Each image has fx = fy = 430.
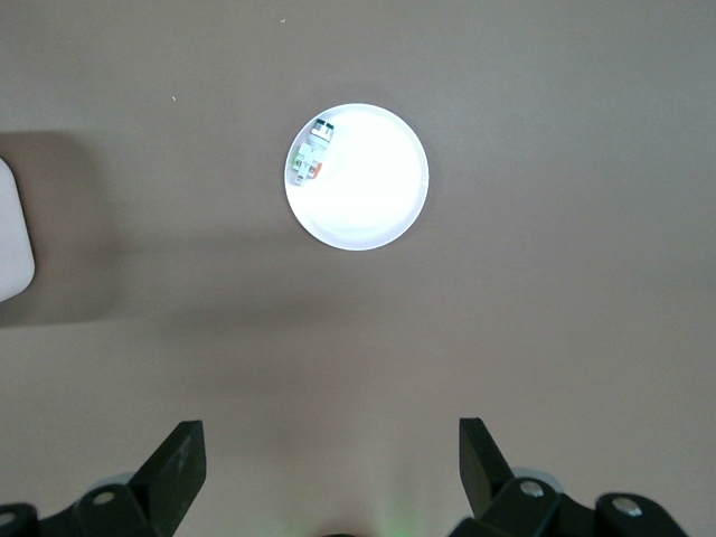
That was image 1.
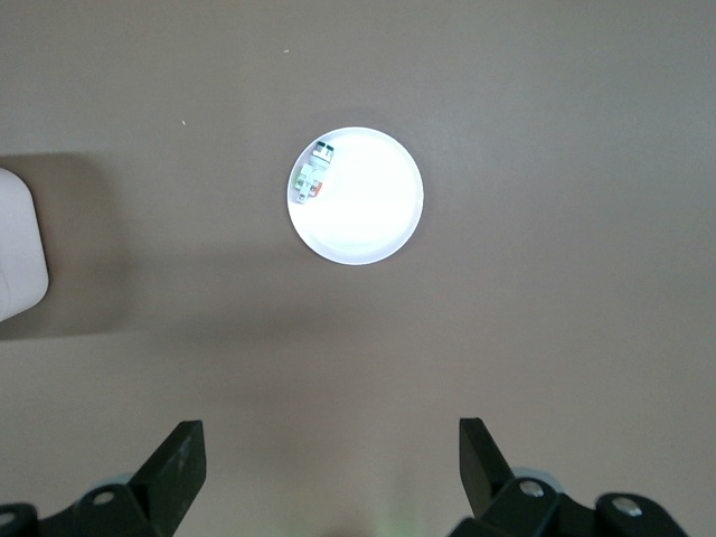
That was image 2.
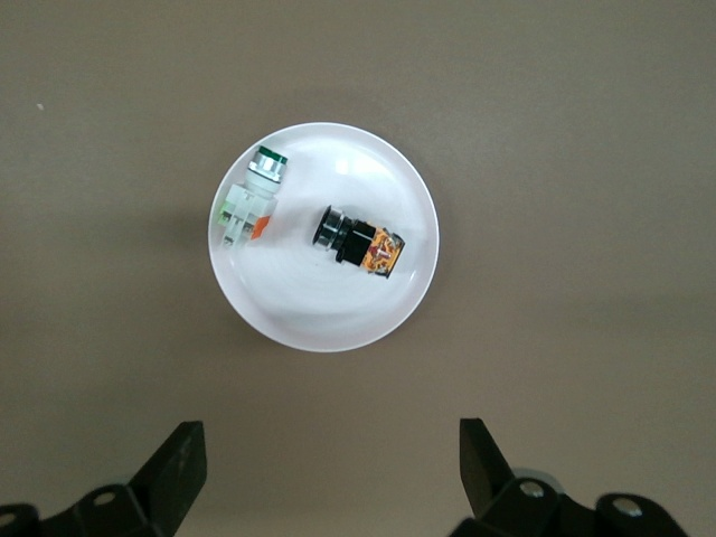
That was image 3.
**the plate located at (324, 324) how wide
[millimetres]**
185 mm

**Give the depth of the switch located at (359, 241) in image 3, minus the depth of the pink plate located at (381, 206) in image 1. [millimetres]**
-244 mm

